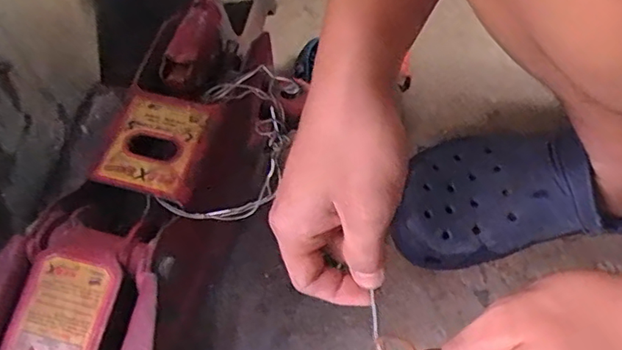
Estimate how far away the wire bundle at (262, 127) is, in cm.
43.4
